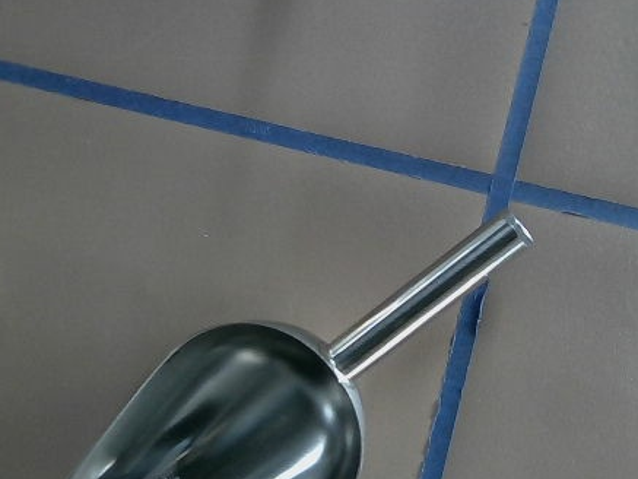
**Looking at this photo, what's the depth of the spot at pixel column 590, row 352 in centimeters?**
About 30.8 cm

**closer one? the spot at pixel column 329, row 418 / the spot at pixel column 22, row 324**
The spot at pixel column 329, row 418

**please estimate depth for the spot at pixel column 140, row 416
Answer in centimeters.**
About 30.1 cm

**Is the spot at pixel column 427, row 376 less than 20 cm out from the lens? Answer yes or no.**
No

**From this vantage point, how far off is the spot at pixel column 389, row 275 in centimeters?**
About 32.2 cm

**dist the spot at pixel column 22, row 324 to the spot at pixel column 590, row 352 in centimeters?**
About 27.4 cm

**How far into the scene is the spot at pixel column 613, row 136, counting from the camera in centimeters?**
About 31.3 cm

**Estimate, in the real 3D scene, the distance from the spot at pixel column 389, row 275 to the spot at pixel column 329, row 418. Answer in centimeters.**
About 7.4 cm

